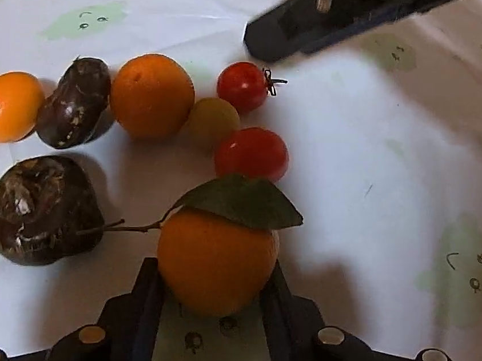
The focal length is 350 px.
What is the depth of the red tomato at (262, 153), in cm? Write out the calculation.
True span ≈ 3.1 cm
Edge pixels: (216, 149), (289, 156)
Apparent span = √((289 - 216)² + (156 - 149)²) = 73 px
Depth = focal length · true span / apparent span = 350 · 3.1 / 73 = 14.9 cm
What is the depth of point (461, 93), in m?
0.213
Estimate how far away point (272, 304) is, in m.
0.093
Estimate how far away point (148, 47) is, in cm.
21.2
